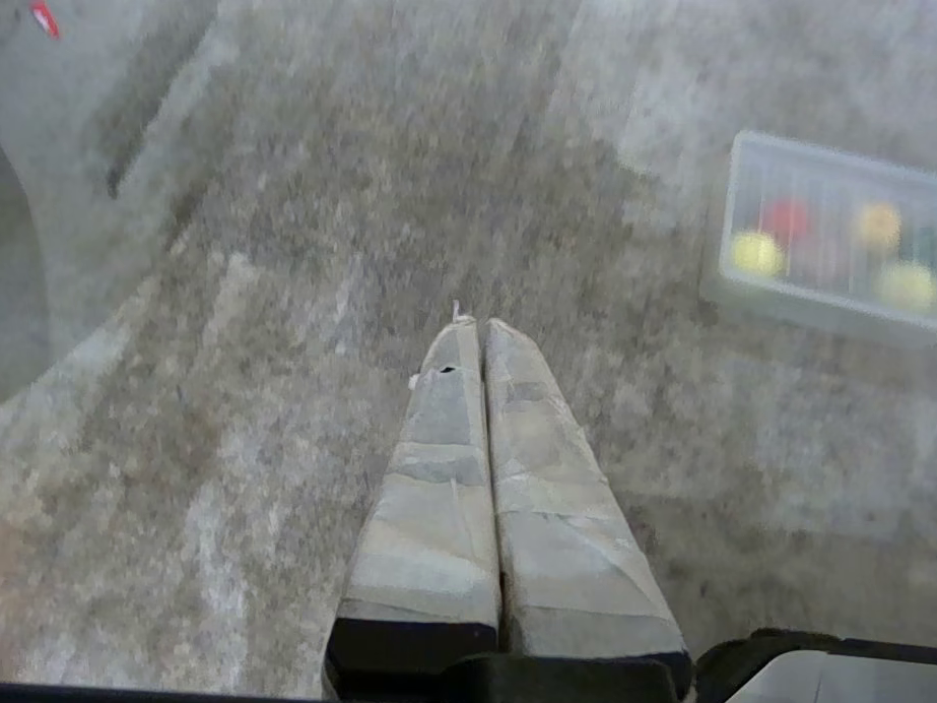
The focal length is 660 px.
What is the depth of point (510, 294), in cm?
72.5
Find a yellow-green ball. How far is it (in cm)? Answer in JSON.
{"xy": [756, 252], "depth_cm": 68.6}
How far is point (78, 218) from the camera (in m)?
0.737
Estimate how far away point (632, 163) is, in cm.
78.1
